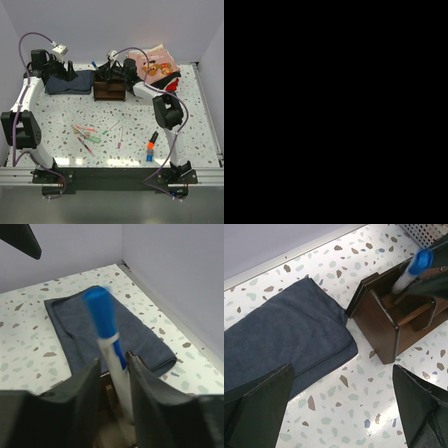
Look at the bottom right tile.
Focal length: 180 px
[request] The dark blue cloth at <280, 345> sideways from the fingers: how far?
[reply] 12.8 cm left.
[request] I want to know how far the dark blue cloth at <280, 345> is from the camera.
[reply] Roughly 34.5 cm.
